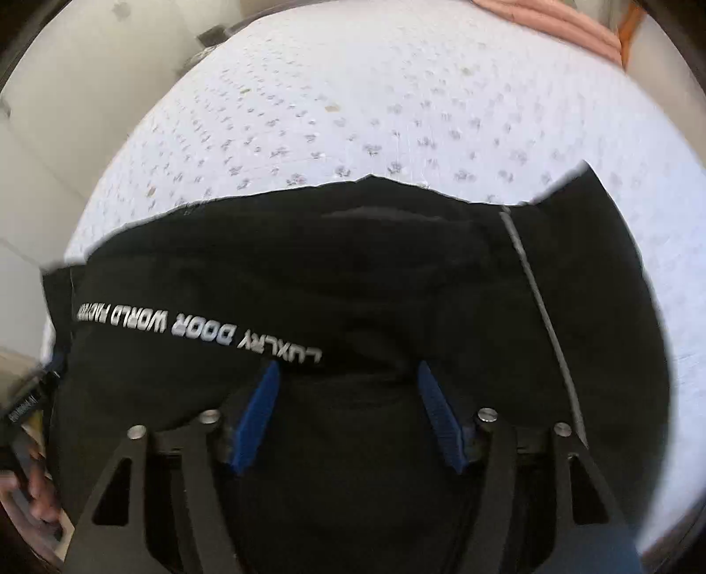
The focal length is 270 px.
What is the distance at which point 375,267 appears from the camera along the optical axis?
0.419ft

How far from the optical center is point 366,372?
116mm

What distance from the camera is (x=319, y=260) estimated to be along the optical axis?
12.8 cm

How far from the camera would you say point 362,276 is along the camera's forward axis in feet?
0.417

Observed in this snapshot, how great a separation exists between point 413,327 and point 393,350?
0.014 metres

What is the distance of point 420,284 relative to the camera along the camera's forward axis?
0.127 meters

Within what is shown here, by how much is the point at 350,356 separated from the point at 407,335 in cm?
2.7

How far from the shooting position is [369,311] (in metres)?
0.123

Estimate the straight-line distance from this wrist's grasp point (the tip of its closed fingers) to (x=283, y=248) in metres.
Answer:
0.068

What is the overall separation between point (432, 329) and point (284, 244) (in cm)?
8.2

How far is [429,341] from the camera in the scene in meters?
0.118

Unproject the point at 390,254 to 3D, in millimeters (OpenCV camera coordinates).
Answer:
(20, -19, 128)

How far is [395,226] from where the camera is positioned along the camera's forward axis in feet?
0.427

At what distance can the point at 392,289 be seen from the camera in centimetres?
12.6

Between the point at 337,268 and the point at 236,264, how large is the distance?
0.054m

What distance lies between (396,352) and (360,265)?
44 mm

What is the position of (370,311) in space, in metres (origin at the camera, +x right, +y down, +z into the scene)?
(0.010, 0.007, 0.123)

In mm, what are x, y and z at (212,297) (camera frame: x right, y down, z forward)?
(-69, 1, 126)

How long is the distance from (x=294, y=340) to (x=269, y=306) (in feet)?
0.068

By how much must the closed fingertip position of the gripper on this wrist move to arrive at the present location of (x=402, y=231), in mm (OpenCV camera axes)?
(25, -68, 1)

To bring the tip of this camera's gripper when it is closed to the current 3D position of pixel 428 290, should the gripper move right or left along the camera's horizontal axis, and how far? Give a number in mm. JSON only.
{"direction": "right", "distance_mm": 37}
